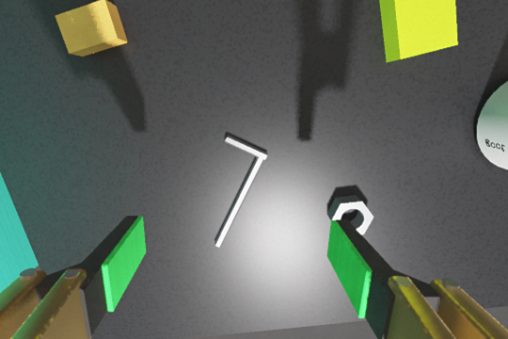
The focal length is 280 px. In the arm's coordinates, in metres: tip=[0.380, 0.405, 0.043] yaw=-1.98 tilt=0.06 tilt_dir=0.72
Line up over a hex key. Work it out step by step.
Hex key: pixel (245, 186)
Where the gripper would land: (241, 190)
Gap right in the picture ~ 0.003 m
Gap up in the picture ~ 0.003 m
Picture right, in the arm's axes = (cos(yaw), sin(yaw)) = (cos(-1.98), sin(-1.98)) = (-0.398, -0.917)
Picture up, in the arm's axes = (-sin(yaw), cos(yaw)) = (0.917, -0.398)
Move = gap right * picture right + gap up * picture up = 0.003 * (-0.398, -0.917) + 0.003 * (0.917, -0.398) = (0.002, -0.004) m
Target = tip + move = (0.380, 0.405) + (0.002, -0.004) = (0.382, 0.401) m
Length of the move = sqrt(0.002**2 + (-0.004)**2) = 0.004 m
Lined up already (within 0.02 m)? 0.004 < 0.02, so yes
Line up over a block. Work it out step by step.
Block: pixel (91, 28)
Where the gripper would land: (241, 190)
Gap right in the picture ~ -0.099 m
Gap up in the picture ~ 0.111 m
Picture right, in the arm's axes = (cos(yaw), sin(yaw)) = (cos(-1.98), sin(-1.98)) = (-0.398, -0.917)
Picture up, in the arm's axes = (-sin(yaw), cos(yaw)) = (0.917, -0.398)
Move = gap right * picture right + gap up * picture up = -0.099 * (-0.398, -0.917) + 0.111 * (0.917, -0.398) = (0.141, 0.047) m
Target = tip + move = (0.380, 0.405) + (0.141, 0.047) = (0.521, 0.452) m
Length of the move = sqrt(0.141**2 + 0.047**2) = 0.149 m
Lined up already (within 0.02 m)? 0.149 >= 0.02, so no
